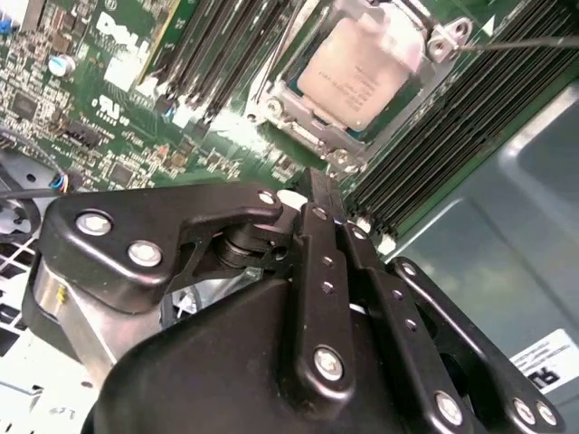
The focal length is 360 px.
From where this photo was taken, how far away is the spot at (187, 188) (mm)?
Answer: 97 millimeters
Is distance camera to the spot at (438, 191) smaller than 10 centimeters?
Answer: Nope
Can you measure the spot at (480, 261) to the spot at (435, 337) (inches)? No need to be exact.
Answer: 3 inches
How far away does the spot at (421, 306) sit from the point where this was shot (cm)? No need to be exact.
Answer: 11 centimeters
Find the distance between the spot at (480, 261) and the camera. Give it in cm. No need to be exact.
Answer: 17 centimeters
